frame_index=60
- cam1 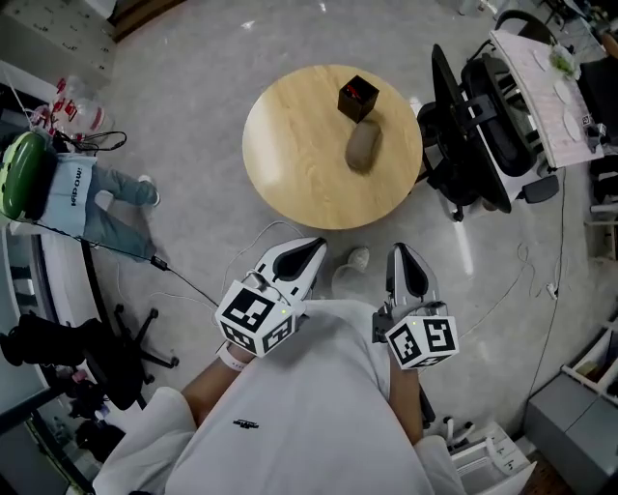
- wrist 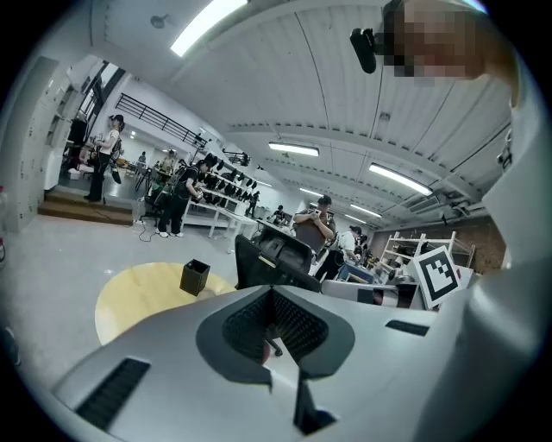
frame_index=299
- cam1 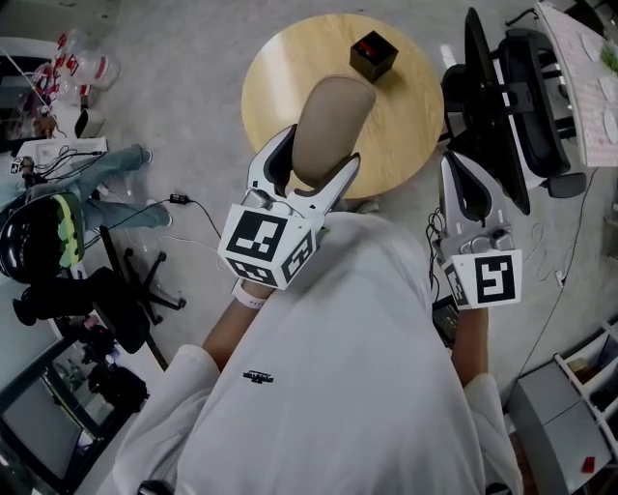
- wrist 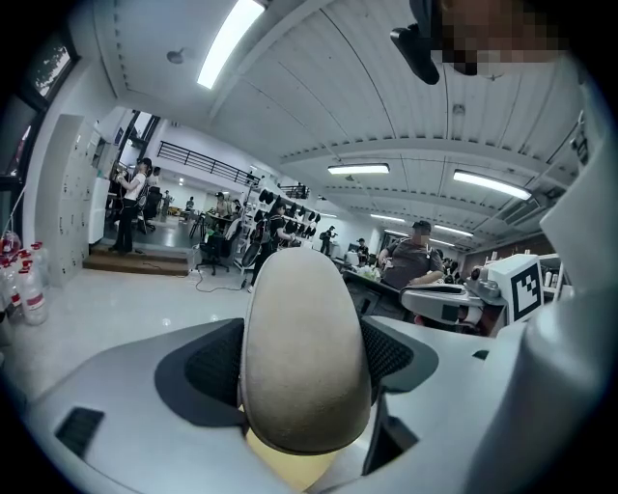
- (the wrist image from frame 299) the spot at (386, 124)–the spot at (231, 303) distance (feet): 10.9
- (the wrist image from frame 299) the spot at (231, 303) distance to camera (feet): 6.1
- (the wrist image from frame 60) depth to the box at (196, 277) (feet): 1.5
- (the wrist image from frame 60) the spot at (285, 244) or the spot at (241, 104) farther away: spot at (241, 104)
